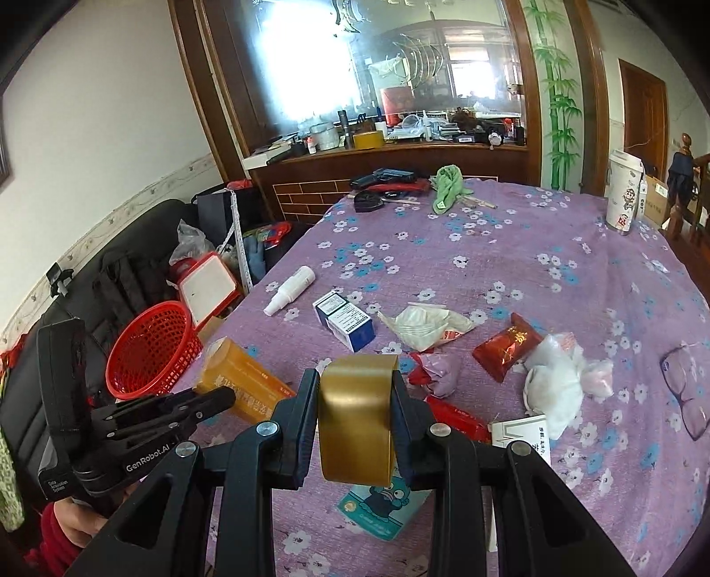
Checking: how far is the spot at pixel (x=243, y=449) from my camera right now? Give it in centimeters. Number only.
6
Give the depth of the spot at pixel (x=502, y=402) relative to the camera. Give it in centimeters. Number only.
22
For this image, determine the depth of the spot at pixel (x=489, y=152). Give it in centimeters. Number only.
66
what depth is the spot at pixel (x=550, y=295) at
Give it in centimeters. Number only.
30
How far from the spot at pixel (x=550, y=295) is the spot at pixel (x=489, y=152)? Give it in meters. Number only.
0.60
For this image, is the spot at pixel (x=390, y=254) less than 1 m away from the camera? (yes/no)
Yes.
